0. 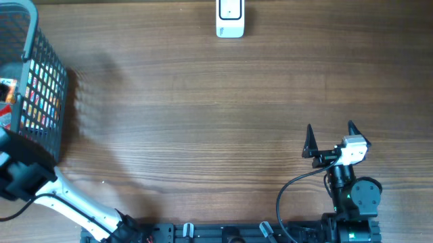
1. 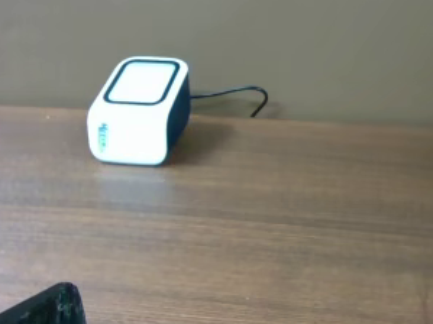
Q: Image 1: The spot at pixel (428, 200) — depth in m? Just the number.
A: 0.438
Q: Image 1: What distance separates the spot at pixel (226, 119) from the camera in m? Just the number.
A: 0.641
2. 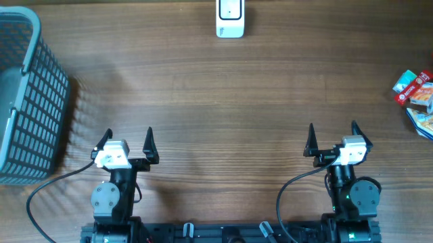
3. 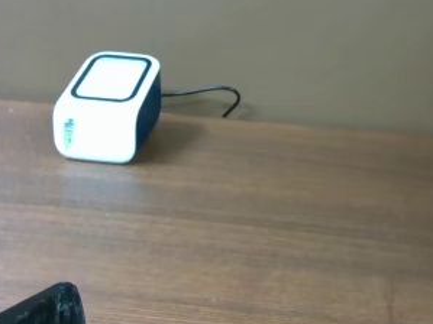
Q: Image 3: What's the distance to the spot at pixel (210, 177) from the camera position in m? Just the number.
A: 0.509
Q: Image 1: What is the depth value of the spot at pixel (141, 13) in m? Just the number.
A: 0.620
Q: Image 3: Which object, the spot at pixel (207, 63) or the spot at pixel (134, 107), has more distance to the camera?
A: spot at pixel (207, 63)
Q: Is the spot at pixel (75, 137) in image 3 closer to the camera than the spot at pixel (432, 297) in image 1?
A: no
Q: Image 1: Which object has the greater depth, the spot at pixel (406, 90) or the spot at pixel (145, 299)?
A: spot at pixel (406, 90)
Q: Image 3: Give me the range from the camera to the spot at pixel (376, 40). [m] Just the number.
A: 0.565
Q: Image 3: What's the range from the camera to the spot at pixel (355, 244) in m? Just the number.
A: 0.403
